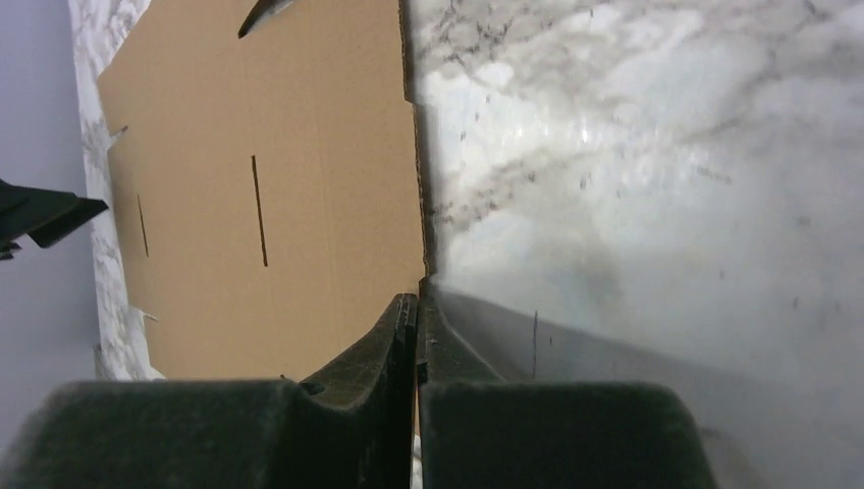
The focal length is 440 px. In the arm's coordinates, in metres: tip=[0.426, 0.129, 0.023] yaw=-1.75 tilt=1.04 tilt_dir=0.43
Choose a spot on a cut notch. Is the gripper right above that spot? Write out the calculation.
Cut notch: pixel (253, 155)
Going straight down, the gripper lands at: (436, 299)
Offset right in the picture ≈ -0.134 m
Offset up in the picture ≈ 0.062 m
Picture right, in the arm's axes = (cos(yaw), sin(yaw)) = (cos(-1.75), sin(-1.75)) = (-0.178, -0.984)
Picture up, in the arm's axes = (-sin(yaw), cos(yaw)) = (0.984, -0.178)
Move = offset right * picture right + offset up * picture up = -0.134 * (-0.178, -0.984) + 0.062 * (0.984, -0.178) = (0.085, 0.121) m
Target = tip + move = (0.426, 0.129) + (0.085, 0.121) = (0.511, 0.250) m
Distance to move = sqrt(0.085^2 + 0.121^2) = 0.148 m
Lined up (within 0.02 m)? 0.148 >= 0.02, so no
